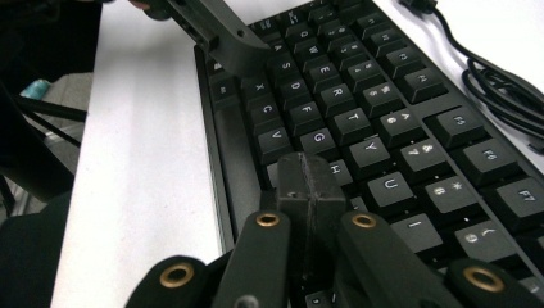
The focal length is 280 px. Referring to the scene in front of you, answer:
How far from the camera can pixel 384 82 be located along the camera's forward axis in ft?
0.480

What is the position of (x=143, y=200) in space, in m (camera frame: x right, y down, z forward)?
(-0.073, 0.027, 0.158)

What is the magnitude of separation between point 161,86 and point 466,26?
0.714 feet

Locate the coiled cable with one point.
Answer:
(507, 82)

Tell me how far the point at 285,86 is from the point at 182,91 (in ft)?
0.283

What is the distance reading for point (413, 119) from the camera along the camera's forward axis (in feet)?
0.416

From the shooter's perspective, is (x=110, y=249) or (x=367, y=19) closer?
(x=110, y=249)

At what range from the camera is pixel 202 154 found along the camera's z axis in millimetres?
168

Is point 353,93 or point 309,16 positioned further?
point 309,16

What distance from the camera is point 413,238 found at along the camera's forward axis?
100 mm

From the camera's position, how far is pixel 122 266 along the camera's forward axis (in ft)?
0.457

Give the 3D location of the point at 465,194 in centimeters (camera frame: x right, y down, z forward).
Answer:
(7.3, 1.5, 10.4)

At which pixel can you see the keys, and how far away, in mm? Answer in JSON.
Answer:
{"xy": [358, 121], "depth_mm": 133}

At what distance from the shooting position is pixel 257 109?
6.03 inches

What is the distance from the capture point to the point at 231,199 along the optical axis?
0.130 meters

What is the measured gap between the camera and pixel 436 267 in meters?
0.097

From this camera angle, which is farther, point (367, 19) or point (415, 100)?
point (367, 19)

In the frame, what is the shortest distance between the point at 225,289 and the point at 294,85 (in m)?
0.127

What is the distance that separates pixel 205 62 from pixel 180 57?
0.166ft
